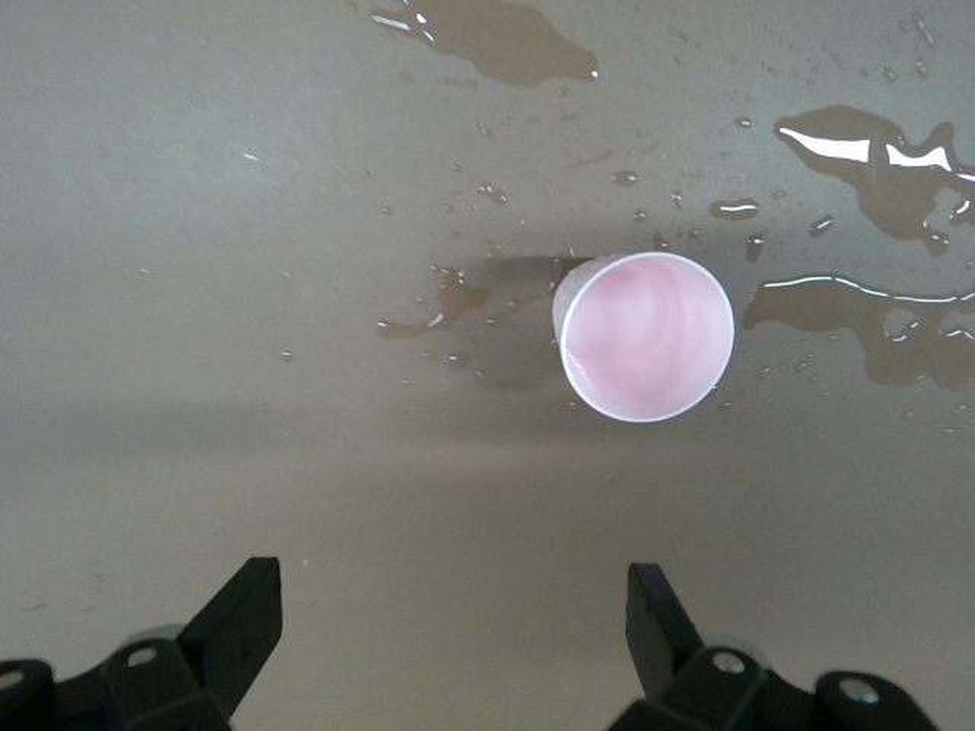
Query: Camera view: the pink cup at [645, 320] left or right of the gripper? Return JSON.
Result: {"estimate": "right"}
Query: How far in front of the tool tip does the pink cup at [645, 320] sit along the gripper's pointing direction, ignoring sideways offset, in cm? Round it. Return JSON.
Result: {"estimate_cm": 17}
